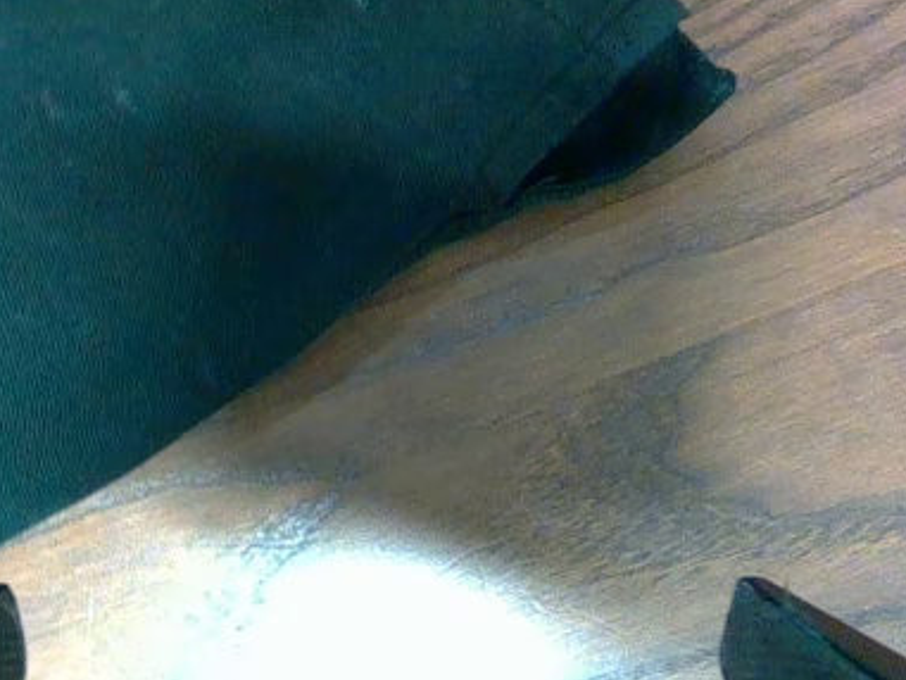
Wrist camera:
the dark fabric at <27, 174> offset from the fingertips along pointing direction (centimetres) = 8.5
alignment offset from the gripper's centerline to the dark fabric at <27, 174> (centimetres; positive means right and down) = (-6.9, -4.1)
